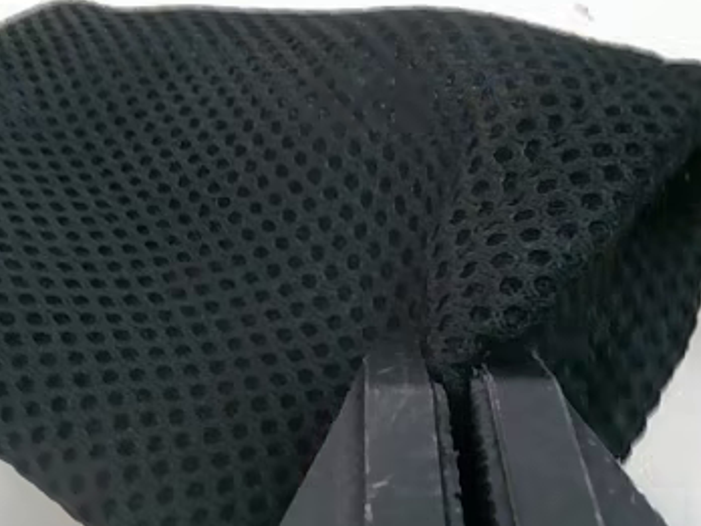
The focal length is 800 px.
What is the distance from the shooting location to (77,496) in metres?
0.094

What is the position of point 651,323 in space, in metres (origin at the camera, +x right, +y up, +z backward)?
(0.036, -0.007, -0.095)

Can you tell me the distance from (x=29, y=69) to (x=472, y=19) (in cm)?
8.2

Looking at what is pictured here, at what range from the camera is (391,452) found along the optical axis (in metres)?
0.067

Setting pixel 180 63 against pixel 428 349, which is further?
pixel 180 63

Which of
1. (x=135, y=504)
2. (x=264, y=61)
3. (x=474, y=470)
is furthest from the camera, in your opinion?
(x=264, y=61)

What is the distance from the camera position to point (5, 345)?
107 millimetres

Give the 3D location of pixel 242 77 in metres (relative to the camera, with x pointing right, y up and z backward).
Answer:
(-0.018, 0.032, -0.138)

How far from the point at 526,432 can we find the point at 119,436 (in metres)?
0.053

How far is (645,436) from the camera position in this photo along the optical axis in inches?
4.20

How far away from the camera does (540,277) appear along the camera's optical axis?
0.085 meters

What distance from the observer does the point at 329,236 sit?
0.113 metres

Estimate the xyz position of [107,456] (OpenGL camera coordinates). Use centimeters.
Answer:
(-2.9, -2.4, -9.6)

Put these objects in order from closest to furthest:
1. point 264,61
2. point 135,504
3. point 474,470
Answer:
point 474,470 → point 135,504 → point 264,61

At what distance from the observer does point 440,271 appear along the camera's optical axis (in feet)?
0.303

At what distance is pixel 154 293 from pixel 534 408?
0.204 ft

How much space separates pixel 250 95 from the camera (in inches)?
5.29

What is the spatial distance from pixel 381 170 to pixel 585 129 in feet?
0.098

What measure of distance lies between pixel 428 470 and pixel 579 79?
0.194 feet

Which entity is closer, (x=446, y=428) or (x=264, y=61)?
(x=446, y=428)

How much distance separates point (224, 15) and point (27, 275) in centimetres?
6.6

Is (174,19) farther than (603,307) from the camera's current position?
Yes

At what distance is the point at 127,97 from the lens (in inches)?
5.65
